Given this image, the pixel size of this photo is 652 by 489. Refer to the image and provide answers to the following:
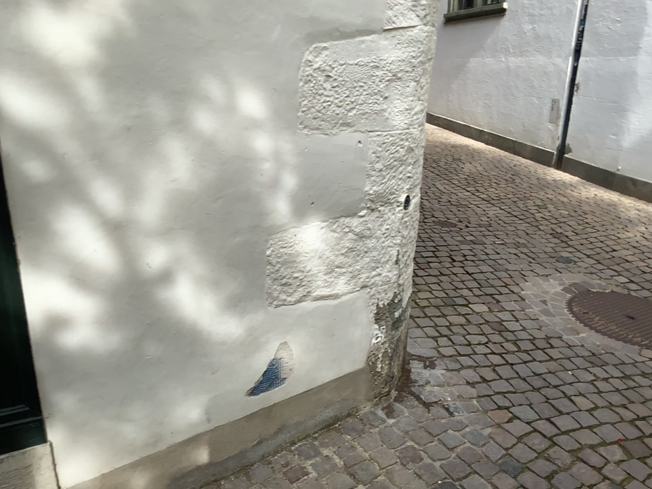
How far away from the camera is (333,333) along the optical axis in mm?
2047

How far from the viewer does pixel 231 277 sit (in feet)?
5.63

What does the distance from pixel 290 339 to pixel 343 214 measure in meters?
0.48

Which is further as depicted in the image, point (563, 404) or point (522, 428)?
point (563, 404)

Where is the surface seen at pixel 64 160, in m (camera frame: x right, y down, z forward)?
(-0.63, -0.21, 1.33)

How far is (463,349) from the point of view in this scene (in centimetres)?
275

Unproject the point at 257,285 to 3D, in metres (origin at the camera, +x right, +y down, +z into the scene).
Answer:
(-0.21, 0.13, 1.78)

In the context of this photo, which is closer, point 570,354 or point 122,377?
point 122,377

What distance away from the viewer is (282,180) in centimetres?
172

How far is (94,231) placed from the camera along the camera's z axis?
1426 mm

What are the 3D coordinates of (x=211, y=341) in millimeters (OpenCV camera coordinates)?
(-351, 310, 1736)

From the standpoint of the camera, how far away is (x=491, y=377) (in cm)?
253

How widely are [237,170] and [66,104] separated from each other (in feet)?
1.62

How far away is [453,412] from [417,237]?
2029 millimetres

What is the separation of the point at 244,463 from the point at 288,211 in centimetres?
92

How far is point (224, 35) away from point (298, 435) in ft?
4.73

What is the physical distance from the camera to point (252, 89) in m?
1.57

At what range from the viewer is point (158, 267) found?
156 cm

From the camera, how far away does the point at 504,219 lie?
15.9 feet

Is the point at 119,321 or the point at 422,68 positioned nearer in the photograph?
the point at 119,321

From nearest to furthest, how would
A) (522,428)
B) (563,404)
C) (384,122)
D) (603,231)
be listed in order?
(384,122) < (522,428) < (563,404) < (603,231)

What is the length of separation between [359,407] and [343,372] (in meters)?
0.21

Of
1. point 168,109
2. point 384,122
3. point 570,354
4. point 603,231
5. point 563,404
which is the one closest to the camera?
point 168,109
